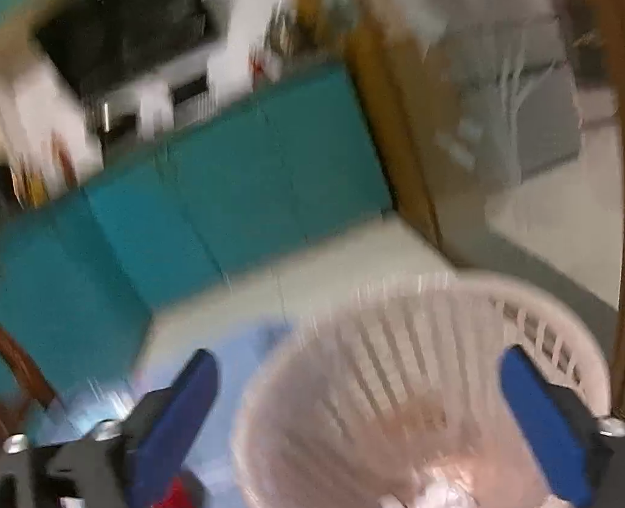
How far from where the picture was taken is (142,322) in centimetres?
159.3

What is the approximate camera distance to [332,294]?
135.9 centimetres

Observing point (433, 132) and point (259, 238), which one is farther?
point (259, 238)

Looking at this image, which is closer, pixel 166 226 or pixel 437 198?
pixel 437 198

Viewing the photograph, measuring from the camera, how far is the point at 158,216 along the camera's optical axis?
5.043 ft

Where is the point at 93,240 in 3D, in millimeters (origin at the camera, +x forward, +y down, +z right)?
(1426, -54, -955)

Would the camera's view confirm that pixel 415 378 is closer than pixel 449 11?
Yes

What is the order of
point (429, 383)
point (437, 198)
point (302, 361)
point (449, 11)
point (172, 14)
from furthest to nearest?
point (172, 14), point (437, 198), point (449, 11), point (429, 383), point (302, 361)

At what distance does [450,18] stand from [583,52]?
336 millimetres

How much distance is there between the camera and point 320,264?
159.8 centimetres

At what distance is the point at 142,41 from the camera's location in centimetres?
155.3

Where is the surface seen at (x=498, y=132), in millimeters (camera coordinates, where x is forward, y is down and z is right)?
(621, -232, 348)

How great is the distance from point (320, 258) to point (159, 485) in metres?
1.58

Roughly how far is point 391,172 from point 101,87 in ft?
5.24

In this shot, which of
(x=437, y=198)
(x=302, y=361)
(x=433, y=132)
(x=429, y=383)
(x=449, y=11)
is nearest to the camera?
(x=302, y=361)

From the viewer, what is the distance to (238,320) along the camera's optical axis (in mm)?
1460

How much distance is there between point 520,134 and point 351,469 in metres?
0.58

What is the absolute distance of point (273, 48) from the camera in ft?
5.50

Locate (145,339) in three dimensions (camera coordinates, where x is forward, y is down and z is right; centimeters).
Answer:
(155.5, 38.2, -77.1)

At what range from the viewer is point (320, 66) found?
1391 millimetres

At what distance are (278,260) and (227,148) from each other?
0.55m

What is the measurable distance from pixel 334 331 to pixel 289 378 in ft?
0.21

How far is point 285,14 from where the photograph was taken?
162.3 centimetres
